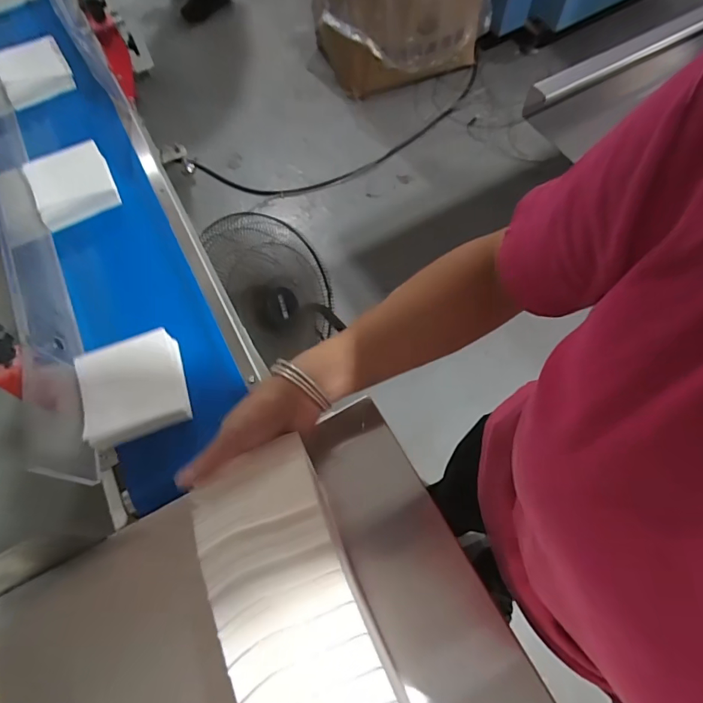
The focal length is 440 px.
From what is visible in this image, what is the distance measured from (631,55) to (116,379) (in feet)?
2.75

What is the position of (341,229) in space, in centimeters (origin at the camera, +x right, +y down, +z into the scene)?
(-3.7, -45.9, 167.2)

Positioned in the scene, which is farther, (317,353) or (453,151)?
(453,151)

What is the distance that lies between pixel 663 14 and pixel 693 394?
2827 mm

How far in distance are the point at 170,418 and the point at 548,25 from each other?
91.16 inches

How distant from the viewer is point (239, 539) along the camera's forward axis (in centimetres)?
34.4

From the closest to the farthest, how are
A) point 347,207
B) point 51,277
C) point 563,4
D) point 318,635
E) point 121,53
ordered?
1. point 318,635
2. point 51,277
3. point 121,53
4. point 347,207
5. point 563,4

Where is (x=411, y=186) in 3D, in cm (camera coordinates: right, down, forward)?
(23.7, -65.1, 175.3)

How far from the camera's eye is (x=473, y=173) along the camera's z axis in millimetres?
1749

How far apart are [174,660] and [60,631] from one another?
13.6 centimetres

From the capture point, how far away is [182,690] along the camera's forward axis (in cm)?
53.0

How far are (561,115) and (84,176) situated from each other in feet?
2.46

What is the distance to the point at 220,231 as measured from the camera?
114.7 cm

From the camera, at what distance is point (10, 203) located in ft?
1.90

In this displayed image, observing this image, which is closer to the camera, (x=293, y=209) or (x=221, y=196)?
(x=293, y=209)

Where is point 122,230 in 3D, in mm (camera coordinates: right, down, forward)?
(-323, -170, 626)

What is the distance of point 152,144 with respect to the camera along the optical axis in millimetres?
1687

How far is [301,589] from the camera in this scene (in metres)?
0.33

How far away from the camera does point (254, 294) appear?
1.14 metres

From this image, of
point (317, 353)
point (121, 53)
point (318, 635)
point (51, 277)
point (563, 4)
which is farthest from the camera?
point (563, 4)

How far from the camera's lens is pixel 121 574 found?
0.56m

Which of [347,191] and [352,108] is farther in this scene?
[352,108]

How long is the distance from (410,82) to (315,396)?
1.92 meters
